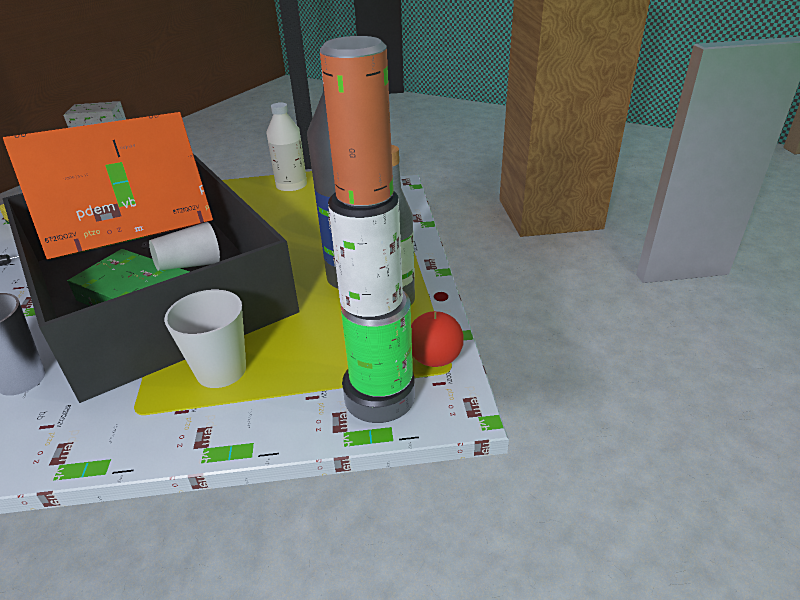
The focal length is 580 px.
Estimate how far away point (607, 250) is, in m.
2.248
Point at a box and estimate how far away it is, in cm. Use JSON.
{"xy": [108, 182], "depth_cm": 80.2}
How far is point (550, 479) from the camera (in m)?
1.421
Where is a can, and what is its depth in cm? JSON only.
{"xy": [367, 256], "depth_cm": 53.8}
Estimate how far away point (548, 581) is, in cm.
121.9
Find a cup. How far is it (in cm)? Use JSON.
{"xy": [185, 248], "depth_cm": 85.2}
